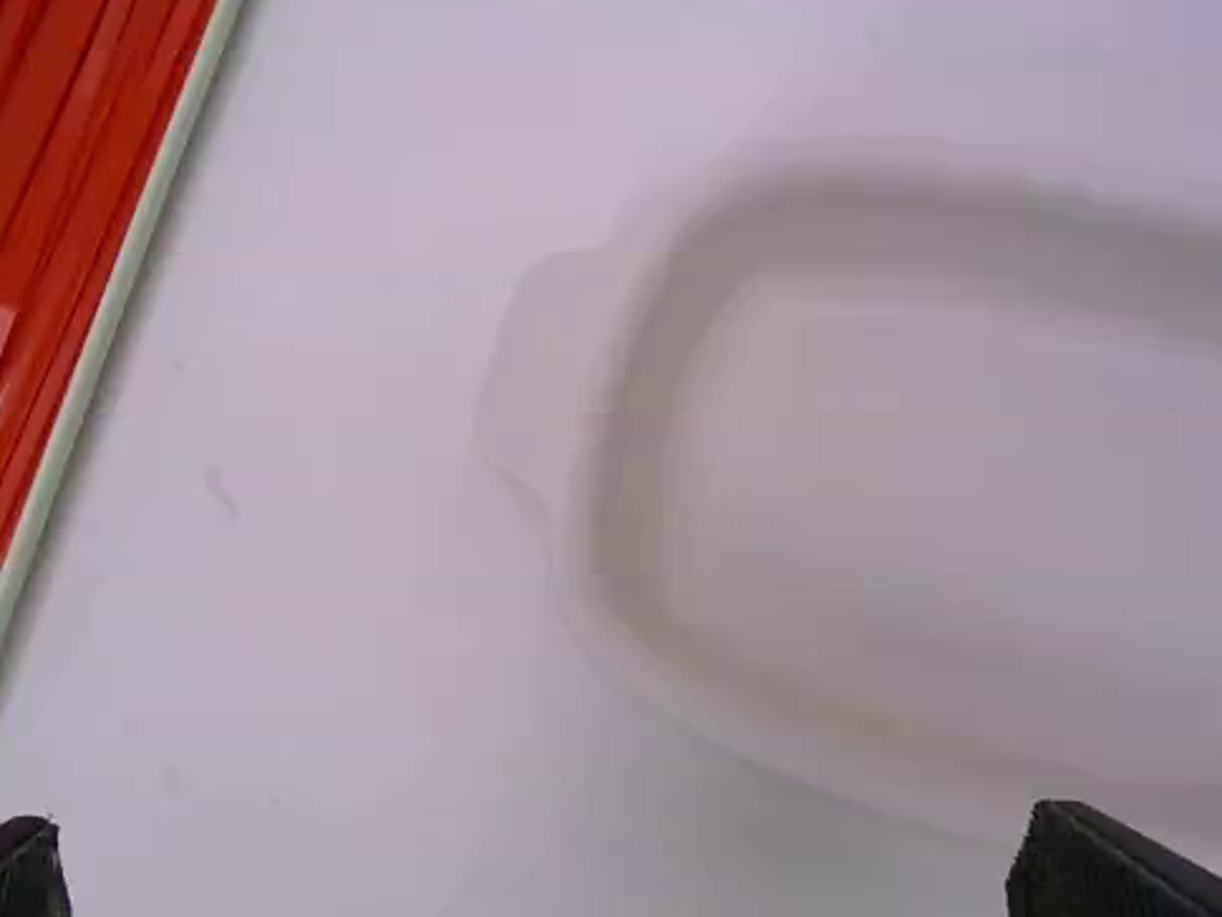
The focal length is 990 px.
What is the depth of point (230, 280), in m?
0.298
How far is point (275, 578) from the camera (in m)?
0.277
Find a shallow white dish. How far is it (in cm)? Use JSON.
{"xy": [930, 469], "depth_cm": 24.7}
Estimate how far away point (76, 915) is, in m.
0.269
